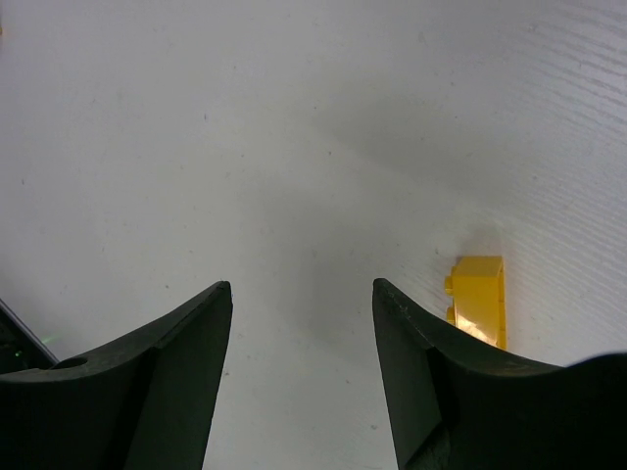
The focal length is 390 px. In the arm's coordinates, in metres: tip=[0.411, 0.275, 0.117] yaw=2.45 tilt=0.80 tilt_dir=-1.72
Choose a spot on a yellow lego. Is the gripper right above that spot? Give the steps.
Yellow lego: pixel (475, 283)
Spot straight below the gripper: (376, 243)
Gap right in the image ≈ 0.057 m
Gap up in the image ≈ -0.007 m
Image right, in the arm's axes = (cos(yaw), sin(yaw)) = (cos(2.45), sin(2.45)) = (-0.770, 0.638)
Image up, in the arm's axes = (-sin(yaw), cos(yaw)) = (-0.638, -0.770)
Move = gap right × image right + gap up × image up = 0.057 × (-0.770, 0.638) + (-0.007) × (-0.638, -0.770) = (-0.039, 0.042) m
Goal = tip + move = (0.411, 0.275) + (-0.039, 0.042) = (0.372, 0.317) m
Distance to move = √((-0.039)² + 0.042²) = 0.057 m
Lined up (within 0.02 m)? 0.057 ≥ 0.02, so no
